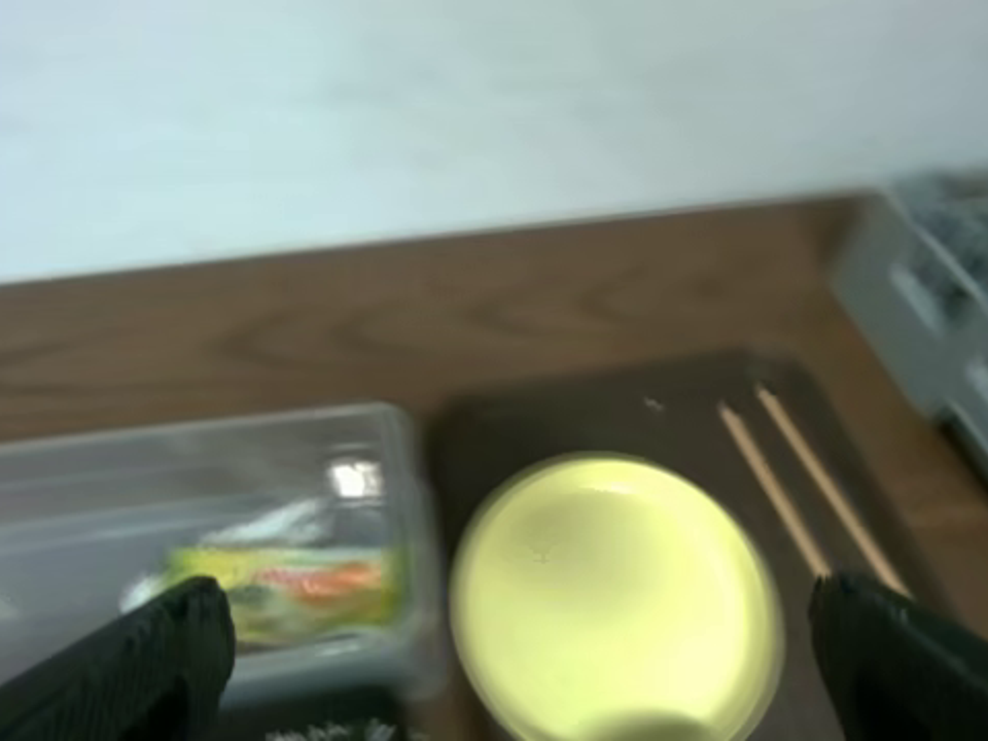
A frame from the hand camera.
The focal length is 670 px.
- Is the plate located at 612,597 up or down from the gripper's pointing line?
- It's down in the gripper's frame.
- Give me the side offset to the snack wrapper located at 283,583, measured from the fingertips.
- Close to 13.3 centimetres left.
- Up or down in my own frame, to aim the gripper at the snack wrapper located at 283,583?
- Move down.
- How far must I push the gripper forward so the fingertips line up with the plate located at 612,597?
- Roughly 23.5 centimetres ahead of the tips.
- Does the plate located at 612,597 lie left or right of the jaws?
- The plate located at 612,597? right.
